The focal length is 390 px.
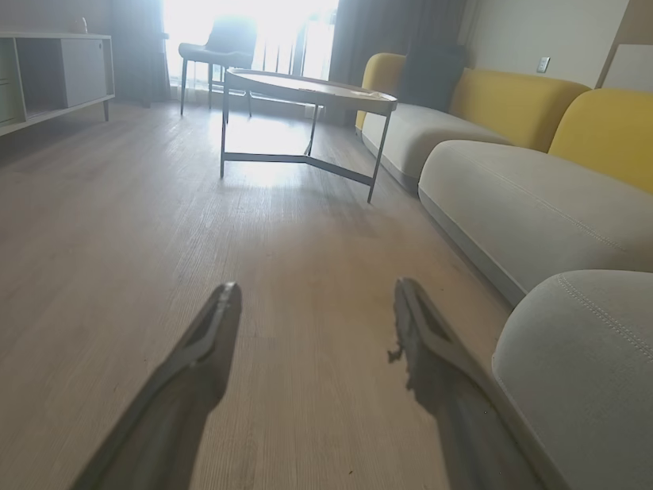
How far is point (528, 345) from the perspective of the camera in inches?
25.14

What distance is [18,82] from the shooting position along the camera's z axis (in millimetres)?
1460

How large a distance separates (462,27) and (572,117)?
2318mm

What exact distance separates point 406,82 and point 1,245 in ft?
8.389

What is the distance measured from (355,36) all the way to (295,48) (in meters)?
0.549

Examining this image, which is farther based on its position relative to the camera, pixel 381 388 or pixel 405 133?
pixel 405 133

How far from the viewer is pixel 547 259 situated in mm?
955

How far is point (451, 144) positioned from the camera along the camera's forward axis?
5.267 ft

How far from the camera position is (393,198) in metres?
1.855

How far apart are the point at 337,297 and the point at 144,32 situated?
9.321 ft

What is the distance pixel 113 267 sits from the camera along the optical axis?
103.2 cm

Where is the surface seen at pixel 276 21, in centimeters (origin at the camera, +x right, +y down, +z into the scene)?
(-43.7, -194.6, 332.9)

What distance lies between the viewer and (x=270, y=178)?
1.844 meters

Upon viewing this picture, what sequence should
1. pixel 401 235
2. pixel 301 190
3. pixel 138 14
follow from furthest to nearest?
pixel 138 14 → pixel 301 190 → pixel 401 235

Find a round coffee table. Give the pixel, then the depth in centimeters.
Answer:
(309, 92), 146.9 centimeters

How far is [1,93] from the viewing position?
1.392 metres

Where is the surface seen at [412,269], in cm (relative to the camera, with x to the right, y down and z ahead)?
(27.9, 7.8, 126.5)

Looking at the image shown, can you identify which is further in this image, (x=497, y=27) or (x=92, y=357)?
(x=497, y=27)

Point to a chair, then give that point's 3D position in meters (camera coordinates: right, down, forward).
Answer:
(218, 44), at (-0.821, -1.528, 2.915)
